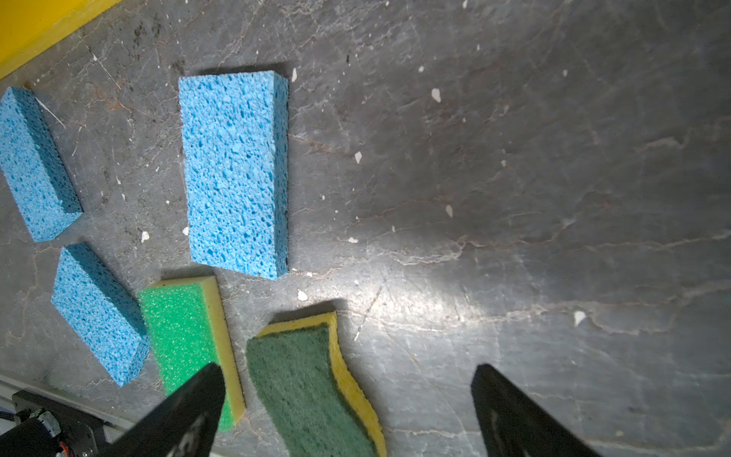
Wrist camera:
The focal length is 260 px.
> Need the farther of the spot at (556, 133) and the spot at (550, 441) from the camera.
The spot at (556, 133)
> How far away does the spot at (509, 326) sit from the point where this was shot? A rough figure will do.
14 cm
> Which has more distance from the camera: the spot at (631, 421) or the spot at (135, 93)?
The spot at (135, 93)
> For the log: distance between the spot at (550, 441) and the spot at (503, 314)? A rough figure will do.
9 cm
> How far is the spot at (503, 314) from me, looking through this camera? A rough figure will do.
14 cm
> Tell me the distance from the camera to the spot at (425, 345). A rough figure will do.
16 cm
